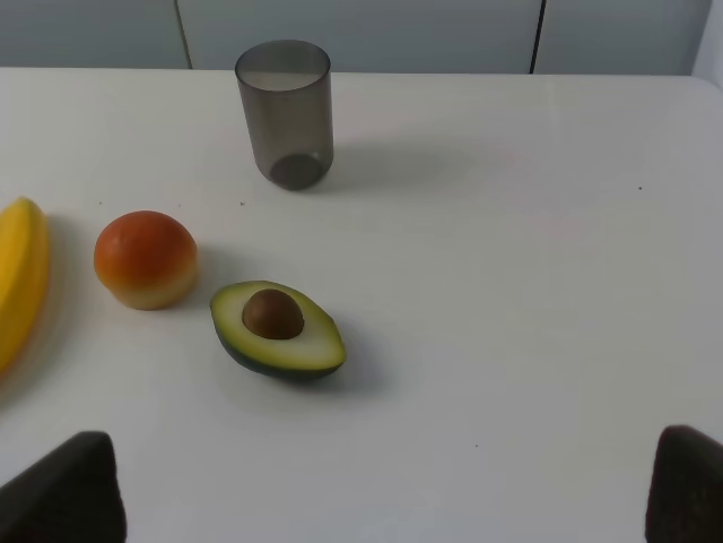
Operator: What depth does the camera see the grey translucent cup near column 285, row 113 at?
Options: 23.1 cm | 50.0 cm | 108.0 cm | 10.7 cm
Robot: 50.0 cm
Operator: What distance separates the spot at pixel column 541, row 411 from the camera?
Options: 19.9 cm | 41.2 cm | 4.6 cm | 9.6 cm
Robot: 41.2 cm
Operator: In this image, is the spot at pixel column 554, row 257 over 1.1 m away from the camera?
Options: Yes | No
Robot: No
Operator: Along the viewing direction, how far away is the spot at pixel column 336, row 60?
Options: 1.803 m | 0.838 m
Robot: 0.838 m
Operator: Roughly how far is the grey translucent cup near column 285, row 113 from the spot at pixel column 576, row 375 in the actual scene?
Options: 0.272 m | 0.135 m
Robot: 0.272 m
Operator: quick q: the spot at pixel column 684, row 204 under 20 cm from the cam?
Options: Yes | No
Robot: No
